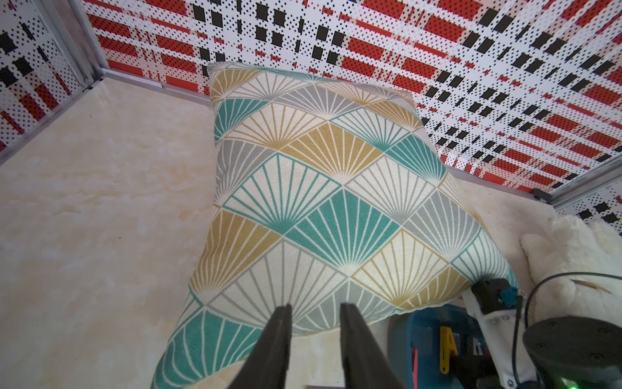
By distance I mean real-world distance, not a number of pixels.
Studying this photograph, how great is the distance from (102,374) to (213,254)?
18.0cm

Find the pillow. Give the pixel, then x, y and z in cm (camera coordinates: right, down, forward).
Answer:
(319, 185), at (0.6, -0.6, 21.4)

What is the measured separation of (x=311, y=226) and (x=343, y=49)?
0.366 metres

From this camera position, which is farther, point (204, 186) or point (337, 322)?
point (204, 186)

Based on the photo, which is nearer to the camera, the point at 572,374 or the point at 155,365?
the point at 572,374

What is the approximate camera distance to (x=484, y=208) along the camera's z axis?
1.734 feet

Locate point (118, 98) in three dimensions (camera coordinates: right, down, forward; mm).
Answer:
(-368, -166, 411)

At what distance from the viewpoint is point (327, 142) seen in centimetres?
23.9

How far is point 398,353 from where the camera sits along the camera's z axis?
0.887 feet

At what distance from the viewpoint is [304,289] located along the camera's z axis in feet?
0.630

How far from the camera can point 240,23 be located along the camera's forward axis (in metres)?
0.398

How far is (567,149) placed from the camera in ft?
1.772

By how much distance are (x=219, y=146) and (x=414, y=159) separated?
0.768 feet

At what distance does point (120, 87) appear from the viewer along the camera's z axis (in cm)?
42.5

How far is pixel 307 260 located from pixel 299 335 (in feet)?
0.235

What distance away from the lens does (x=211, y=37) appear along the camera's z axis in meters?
0.420

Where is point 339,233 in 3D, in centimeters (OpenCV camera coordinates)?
(2.5, 3.6, 20.6)

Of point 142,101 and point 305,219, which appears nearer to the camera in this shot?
point 305,219
